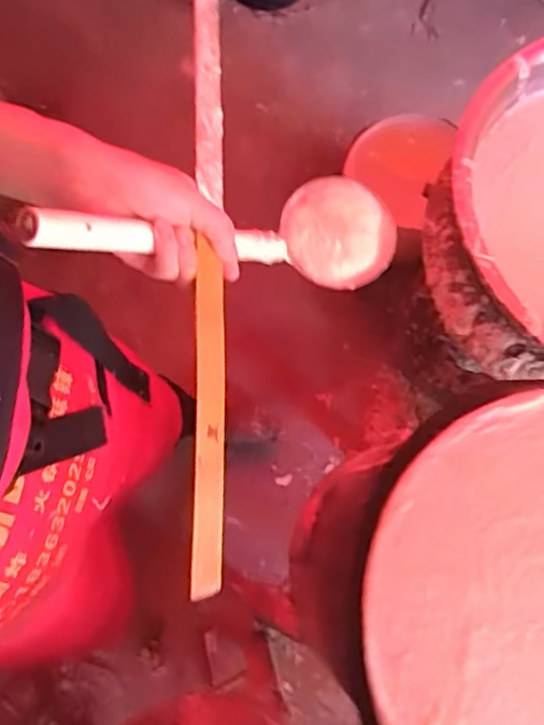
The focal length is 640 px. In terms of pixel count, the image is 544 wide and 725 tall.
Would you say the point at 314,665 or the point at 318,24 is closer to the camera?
the point at 314,665

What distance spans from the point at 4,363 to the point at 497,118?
78.6cm

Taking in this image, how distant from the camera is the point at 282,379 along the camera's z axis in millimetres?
1364

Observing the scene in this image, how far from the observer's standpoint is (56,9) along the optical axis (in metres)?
1.53

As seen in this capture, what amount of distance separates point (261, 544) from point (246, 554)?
0.04m

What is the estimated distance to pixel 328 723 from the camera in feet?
4.19

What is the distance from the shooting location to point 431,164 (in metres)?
1.28

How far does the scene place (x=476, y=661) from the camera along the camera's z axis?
51.7 centimetres

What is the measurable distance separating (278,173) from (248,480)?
0.72 meters

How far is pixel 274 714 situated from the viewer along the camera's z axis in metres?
0.95

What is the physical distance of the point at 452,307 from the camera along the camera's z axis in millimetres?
879

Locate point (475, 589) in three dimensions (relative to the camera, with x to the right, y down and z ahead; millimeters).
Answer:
(154, 170, 530)

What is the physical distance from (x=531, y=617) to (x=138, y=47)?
1.50 metres

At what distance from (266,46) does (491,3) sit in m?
0.60

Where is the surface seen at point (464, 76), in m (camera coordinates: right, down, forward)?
(0.481, -0.715, 1.553)

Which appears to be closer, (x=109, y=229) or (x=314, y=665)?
(x=109, y=229)

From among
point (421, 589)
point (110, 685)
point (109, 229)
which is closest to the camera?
point (109, 229)

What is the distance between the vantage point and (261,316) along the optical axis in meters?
1.38

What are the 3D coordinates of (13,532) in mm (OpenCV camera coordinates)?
(-164, 106, 411)

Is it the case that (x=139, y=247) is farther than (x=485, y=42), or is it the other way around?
(x=485, y=42)

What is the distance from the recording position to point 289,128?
1.48 m

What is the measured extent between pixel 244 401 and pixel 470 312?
22.31 inches

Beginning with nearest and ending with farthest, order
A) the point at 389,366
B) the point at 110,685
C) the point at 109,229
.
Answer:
the point at 109,229
the point at 110,685
the point at 389,366
